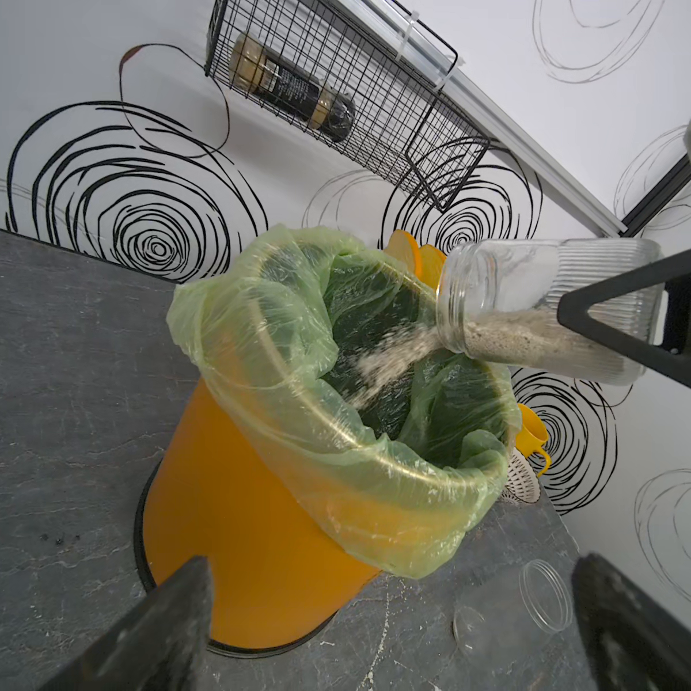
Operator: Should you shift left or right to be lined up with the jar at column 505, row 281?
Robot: right
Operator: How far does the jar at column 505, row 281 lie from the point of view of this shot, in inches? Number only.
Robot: 9.6
